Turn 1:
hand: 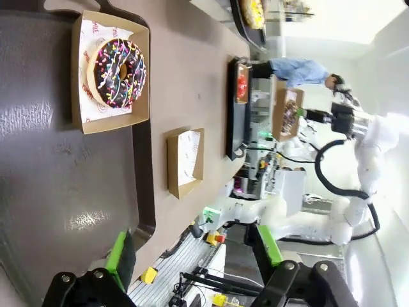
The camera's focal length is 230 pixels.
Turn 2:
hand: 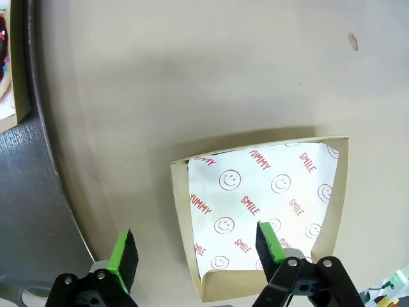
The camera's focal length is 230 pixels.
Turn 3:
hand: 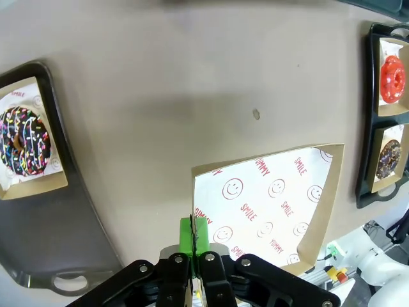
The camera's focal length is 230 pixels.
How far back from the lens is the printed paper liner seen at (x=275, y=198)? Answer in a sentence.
Along the camera's viewing axis, the printed paper liner seen at (x=275, y=198) is 0.177 m out.
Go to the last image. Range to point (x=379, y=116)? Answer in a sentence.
The depth at point (x=379, y=116) is 0.328 m.
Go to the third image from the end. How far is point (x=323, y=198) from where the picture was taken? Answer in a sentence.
Along the camera's viewing axis, point (x=323, y=198) is 3.932 m out.
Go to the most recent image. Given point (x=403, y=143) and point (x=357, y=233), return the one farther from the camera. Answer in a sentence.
Ranking point (x=403, y=143) and point (x=357, y=233) by depth, the farther comes out as point (x=357, y=233).
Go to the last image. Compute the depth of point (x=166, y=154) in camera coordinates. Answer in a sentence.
Point (x=166, y=154) sits 0.315 m from the camera.
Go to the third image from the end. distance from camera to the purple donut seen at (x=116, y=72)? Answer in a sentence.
The purple donut seen at (x=116, y=72) is at a depth of 0.256 m.
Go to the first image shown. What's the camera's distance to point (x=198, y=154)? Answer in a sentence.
Seen from the camera, point (x=198, y=154) lies at a depth of 0.599 m.
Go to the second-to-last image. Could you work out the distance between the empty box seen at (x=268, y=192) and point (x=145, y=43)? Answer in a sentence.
The actual distance between the empty box seen at (x=268, y=192) and point (x=145, y=43) is close to 0.152 m.
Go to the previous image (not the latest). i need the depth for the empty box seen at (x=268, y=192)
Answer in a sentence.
The distance between the lens and the empty box seen at (x=268, y=192) is 0.189 m.
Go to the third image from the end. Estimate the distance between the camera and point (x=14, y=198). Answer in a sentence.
The distance from the camera to point (x=14, y=198) is 0.188 m.
